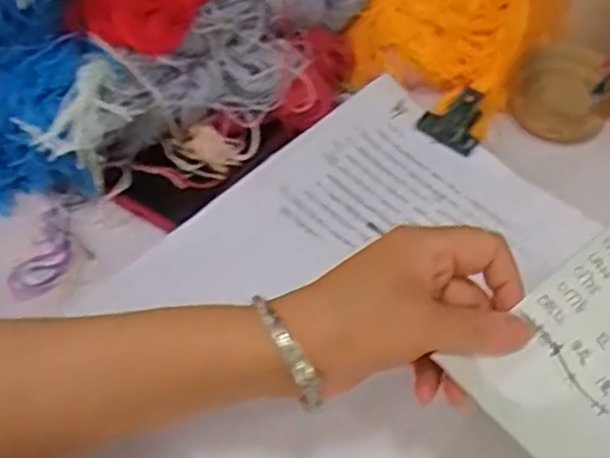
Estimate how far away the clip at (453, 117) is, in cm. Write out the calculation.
Opposite edges: (465, 87), (464, 156)
True span: about 5.2 cm
Apparent span = sqrt((465 - 464)^2 + (156 - 87)^2) = 69 px
Focal length: about 710 px
Depth = focal length * true span / apparent span = 710 * 5.2 / 69 = 53.5 cm
